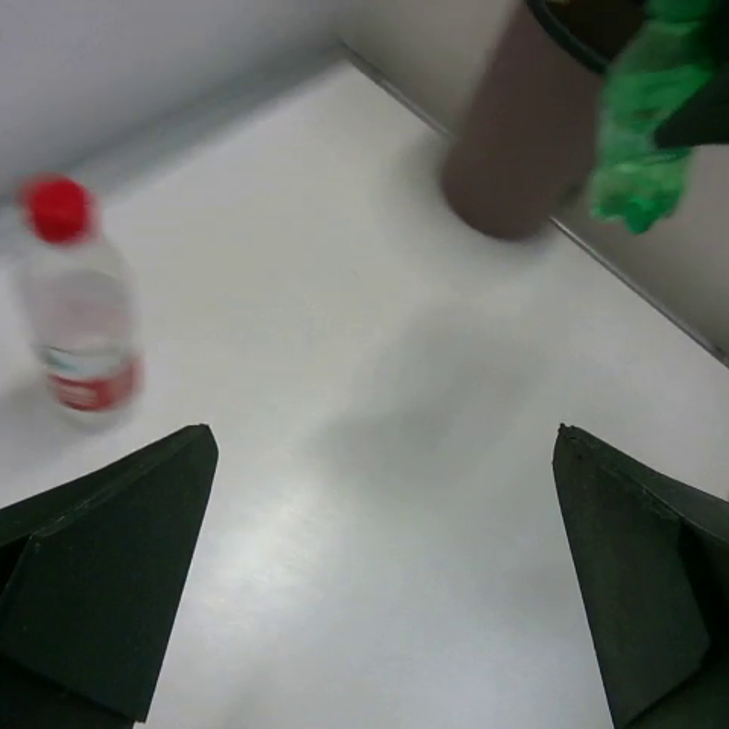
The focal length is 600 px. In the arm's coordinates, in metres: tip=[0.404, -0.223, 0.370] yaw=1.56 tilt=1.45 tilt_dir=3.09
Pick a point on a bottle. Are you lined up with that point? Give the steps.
Bottle: at (73, 281)
Where the gripper would land if lowered straight down: (255, 642)
Error right in the picture ≈ -0.134 m
Error up in the picture ≈ 0.151 m
Picture right, in the arm's axes = (cos(yaw), sin(yaw)) = (cos(1.56), sin(1.56)) = (0.011, 1.000)
Picture up, in the arm's axes = (-sin(yaw), cos(yaw)) = (-1.000, 0.011)
Move = error right × picture right + error up × picture up = -0.134 × (0.011, 1.000) + 0.151 × (-1.000, 0.011) = (-0.152, -0.132) m
New position = tip + move = (0.404, -0.223) + (-0.152, -0.132) = (0.252, -0.355) m
Distance to move = √((-0.152)² + (-0.132)²) = 0.201 m
Lined up (within 0.02 m)? 0.201 ≥ 0.02, so no
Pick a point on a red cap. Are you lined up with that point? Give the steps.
Red cap: at (56, 204)
Where the gripper would land if lowered straight down: (255, 642)
Error right in the picture ≈ -0.138 m
Error up in the picture ≈ 0.164 m
Picture right, in the arm's axes = (cos(yaw), sin(yaw)) = (cos(1.56), sin(1.56)) = (0.011, 1.000)
Picture up, in the arm's axes = (-sin(yaw), cos(yaw)) = (-1.000, 0.011)
Move = error right × picture right + error up × picture up = -0.138 × (0.011, 1.000) + 0.164 × (-1.000, 0.011) = (-0.166, -0.136) m
New position = tip + move = (0.404, -0.223) + (-0.166, -0.136) = (0.238, -0.359) m
Distance to move = √((-0.166)² + (-0.136)²) = 0.215 m
Lined up (within 0.02 m)? 0.215 ≥ 0.02, so no
